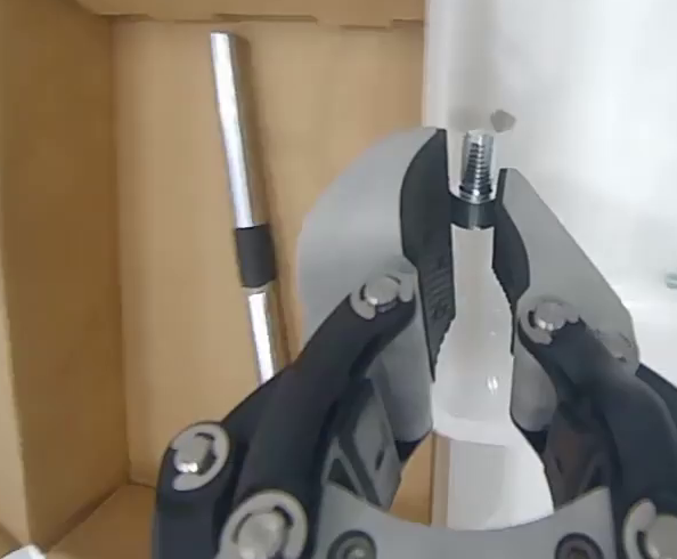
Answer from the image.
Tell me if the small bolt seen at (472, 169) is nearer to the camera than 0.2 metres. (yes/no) Yes.
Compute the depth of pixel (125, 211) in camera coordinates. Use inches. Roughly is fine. About 14 inches.
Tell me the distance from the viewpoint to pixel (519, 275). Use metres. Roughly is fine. About 0.10 metres.
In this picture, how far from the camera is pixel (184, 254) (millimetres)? About 350 millimetres.
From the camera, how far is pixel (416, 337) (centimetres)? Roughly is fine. About 10 centimetres.
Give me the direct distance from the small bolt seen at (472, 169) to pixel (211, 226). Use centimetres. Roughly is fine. About 24 centimetres.
